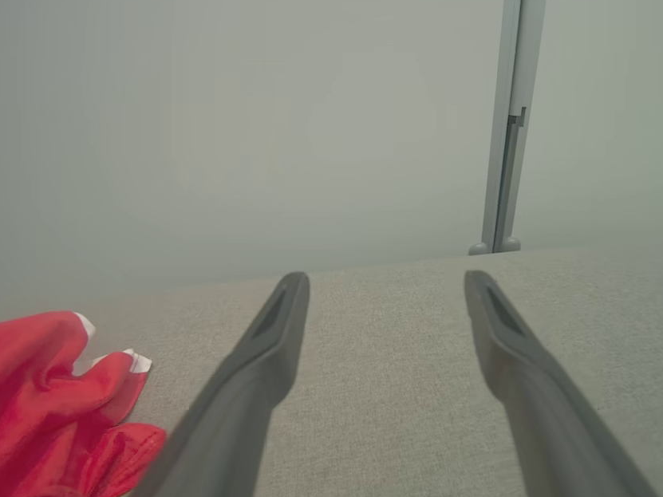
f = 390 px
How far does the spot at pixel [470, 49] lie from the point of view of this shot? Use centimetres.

61.5 centimetres

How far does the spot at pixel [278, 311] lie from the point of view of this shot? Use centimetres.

9.3 centimetres

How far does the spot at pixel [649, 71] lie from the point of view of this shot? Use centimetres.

63.2 centimetres

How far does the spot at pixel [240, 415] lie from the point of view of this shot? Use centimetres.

7.0 centimetres

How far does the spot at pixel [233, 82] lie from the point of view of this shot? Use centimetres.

62.6 centimetres

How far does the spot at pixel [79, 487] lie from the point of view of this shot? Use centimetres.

24.4 centimetres

